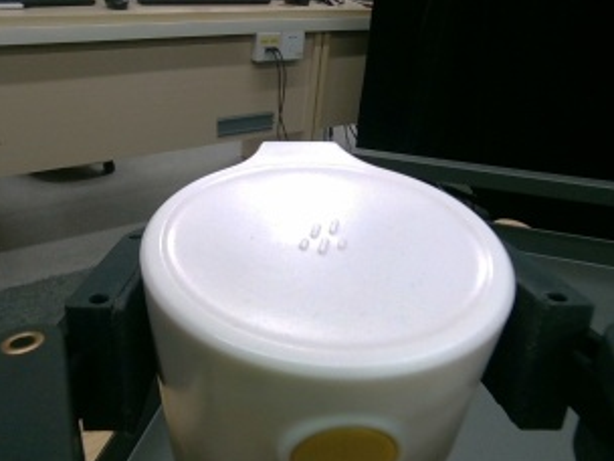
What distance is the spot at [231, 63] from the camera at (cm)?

127.7 cm

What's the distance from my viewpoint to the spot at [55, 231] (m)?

1.496 m

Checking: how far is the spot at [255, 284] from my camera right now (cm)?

6.4 cm

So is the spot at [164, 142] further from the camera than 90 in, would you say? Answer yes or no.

no

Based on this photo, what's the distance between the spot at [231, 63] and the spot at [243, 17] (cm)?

13.3 cm

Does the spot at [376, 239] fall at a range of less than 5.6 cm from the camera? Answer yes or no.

no

